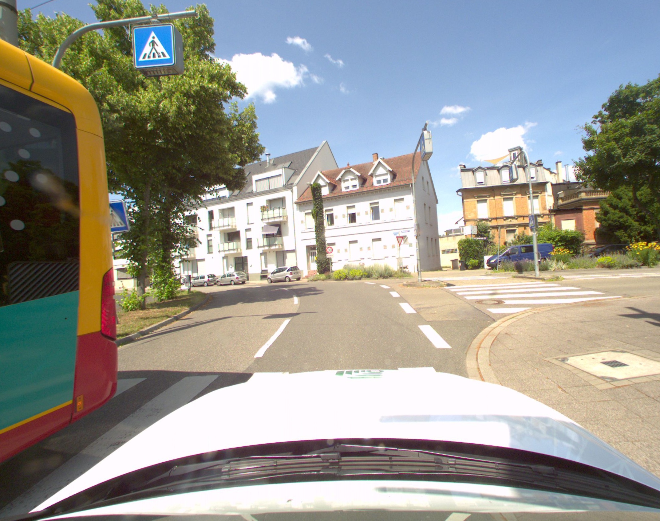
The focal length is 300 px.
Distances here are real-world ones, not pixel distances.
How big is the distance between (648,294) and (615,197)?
25.5 metres

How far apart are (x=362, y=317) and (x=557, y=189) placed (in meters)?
36.8

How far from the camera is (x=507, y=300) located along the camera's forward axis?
7.98m

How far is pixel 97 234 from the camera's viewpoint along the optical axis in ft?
8.86

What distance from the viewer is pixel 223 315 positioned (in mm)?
9314

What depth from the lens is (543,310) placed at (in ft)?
21.8

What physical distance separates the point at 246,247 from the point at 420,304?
32.1 metres

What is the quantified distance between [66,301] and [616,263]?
74.1 ft

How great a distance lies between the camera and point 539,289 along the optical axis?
9500mm

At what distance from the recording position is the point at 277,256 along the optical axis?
3574 centimetres

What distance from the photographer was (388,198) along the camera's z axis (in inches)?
1137

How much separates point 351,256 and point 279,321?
23908 mm

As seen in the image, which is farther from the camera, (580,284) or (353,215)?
(353,215)

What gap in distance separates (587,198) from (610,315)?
1190 inches

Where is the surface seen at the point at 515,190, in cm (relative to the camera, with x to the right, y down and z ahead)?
(1869, -697, 2831)

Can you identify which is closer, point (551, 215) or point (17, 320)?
point (17, 320)

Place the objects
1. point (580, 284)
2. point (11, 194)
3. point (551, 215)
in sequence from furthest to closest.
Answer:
point (551, 215) → point (580, 284) → point (11, 194)

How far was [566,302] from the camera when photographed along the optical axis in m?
7.47

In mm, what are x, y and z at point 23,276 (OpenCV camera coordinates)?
(-2089, 103, 2243)

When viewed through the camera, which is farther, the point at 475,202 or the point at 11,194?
the point at 475,202

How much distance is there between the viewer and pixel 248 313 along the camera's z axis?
9.19 m

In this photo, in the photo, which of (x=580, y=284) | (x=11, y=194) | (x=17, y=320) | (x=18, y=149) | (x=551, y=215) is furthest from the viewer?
(x=551, y=215)

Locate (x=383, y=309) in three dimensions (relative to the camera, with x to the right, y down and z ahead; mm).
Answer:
(1497, 1340, 8115)
